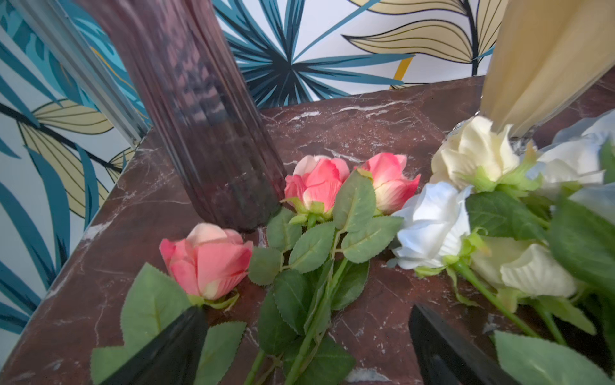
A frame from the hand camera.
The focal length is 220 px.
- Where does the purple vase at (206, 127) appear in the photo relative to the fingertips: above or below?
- above
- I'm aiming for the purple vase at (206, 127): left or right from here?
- left
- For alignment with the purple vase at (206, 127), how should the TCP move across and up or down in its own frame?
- left by 0.070 m, up by 0.058 m
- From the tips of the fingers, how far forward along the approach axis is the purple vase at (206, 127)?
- 0.090 m
